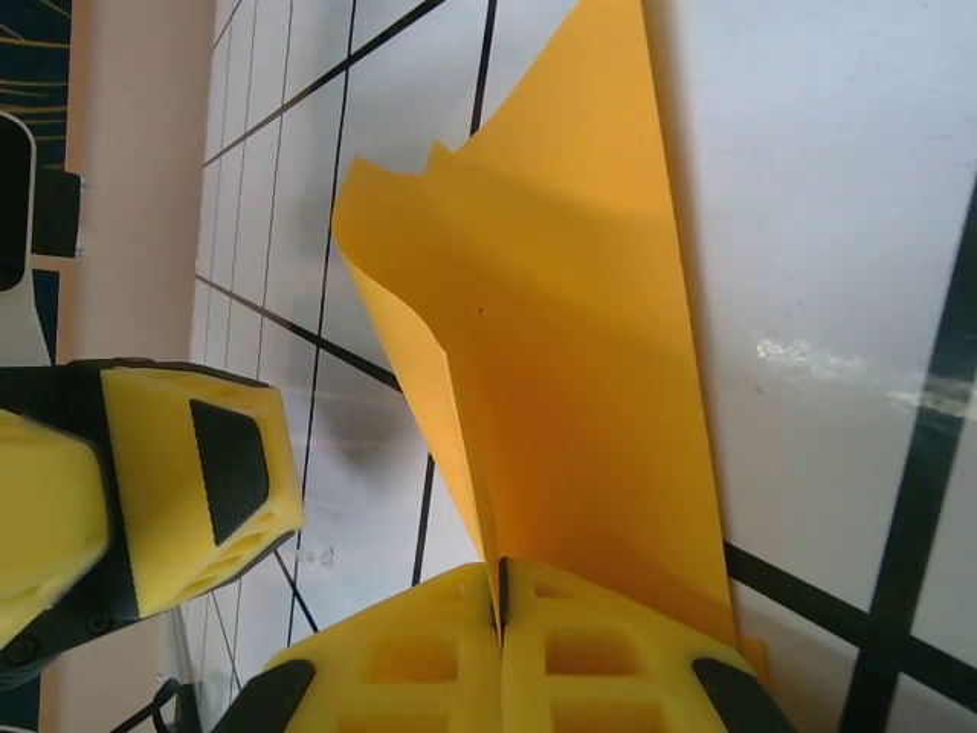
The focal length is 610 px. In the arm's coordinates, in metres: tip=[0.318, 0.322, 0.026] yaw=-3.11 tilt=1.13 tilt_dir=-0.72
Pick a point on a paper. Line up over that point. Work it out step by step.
Paper: pixel (565, 351)
Where the gripper would land: (558, 588)
Offset right in the image: about 0.006 m
Offset up in the image: about 0.038 m
Image right, in the arm's axes = (cos(yaw), sin(yaw)) = (cos(-3.11), sin(-3.11)) = (-1.000, -0.032)
Image up, in the arm's axes = (-sin(yaw), cos(yaw)) = (0.032, -1.000)
Move = offset right * image right + offset up * image up = 0.006 * (-1.000, -0.032) + 0.038 * (0.032, -1.000) = (-0.005, -0.038) m
Goal = tip + move = (0.318, 0.322) + (-0.005, -0.038) = (0.313, 0.284) m
Length of the move = sqrt((-0.005)^2 + (-0.038)^2) = 0.038 m
Lined up before moving (within 0.02 m)? 0.038 >= 0.02, so no
